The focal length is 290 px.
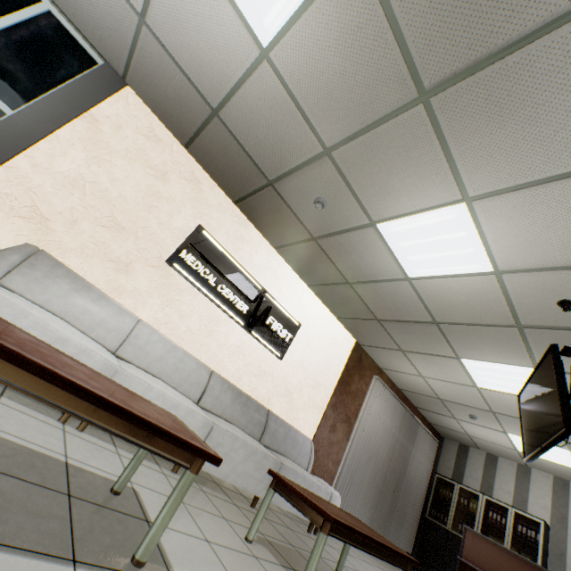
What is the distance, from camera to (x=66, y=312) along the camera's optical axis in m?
2.89

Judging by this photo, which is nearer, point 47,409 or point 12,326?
point 12,326

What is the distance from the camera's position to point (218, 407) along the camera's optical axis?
3.86 metres

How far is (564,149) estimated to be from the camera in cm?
201

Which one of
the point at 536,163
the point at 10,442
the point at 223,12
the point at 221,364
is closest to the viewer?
the point at 10,442

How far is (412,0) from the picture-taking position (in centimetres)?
181

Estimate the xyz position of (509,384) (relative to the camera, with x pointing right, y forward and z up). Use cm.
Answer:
(363, 462, -159)

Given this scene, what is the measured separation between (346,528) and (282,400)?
9.36 feet

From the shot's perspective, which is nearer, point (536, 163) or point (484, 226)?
point (536, 163)

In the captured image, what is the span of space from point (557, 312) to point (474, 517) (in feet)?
22.3

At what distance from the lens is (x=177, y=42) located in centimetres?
283

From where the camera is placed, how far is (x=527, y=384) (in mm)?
3611

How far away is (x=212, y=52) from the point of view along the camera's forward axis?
2729mm

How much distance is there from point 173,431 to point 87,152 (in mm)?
3447

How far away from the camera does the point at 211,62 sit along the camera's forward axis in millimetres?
2818

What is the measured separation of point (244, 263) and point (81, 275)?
2.14m

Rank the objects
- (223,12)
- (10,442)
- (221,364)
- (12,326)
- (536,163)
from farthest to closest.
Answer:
(221,364), (223,12), (536,163), (10,442), (12,326)

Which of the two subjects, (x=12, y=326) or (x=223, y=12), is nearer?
(x=12, y=326)

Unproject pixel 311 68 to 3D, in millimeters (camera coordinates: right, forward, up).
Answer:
(222, 2408, 1832)

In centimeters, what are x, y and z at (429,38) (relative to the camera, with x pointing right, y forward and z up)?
(96, 191, 165)

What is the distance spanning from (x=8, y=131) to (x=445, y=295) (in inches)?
207

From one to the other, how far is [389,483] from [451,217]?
6.47 m

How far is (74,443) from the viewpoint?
2170 mm
